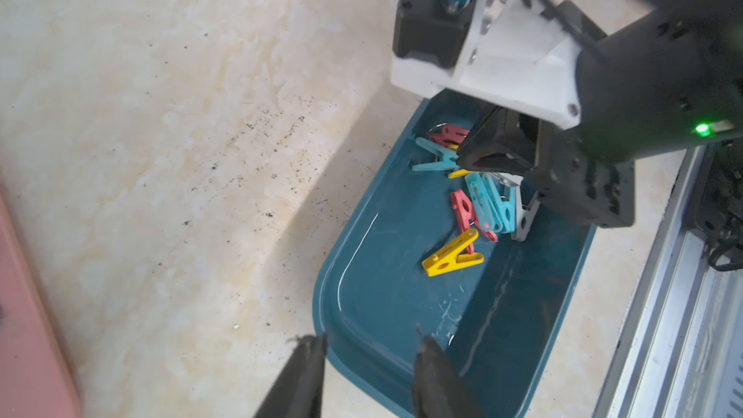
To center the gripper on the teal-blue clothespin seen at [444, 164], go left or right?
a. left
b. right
b
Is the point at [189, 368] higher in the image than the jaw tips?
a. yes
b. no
b
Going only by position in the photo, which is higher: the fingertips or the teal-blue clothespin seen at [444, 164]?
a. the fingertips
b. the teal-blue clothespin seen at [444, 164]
b
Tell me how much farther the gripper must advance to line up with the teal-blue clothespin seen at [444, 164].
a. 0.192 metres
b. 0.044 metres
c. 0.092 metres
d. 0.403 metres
a
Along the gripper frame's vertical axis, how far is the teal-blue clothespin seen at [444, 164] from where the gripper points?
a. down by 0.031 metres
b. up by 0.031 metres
a
